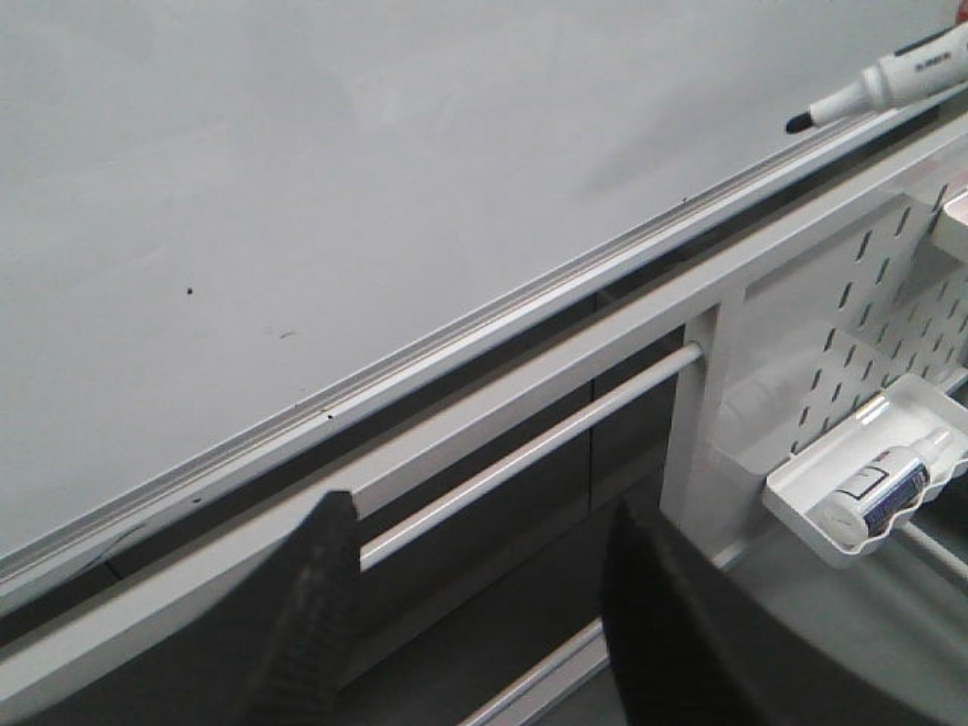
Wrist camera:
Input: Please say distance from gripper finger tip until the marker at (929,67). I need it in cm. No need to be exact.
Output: The fingertips are 16 centimeters from the marker at (929,67).
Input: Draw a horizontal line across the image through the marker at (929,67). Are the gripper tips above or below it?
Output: In the image, the gripper tips are below the marker at (929,67).
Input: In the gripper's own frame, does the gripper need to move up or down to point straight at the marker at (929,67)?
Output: In the gripper's frame, pointing straight at the marker at (929,67) requires the gripper to move up.
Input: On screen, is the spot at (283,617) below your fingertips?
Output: Yes.
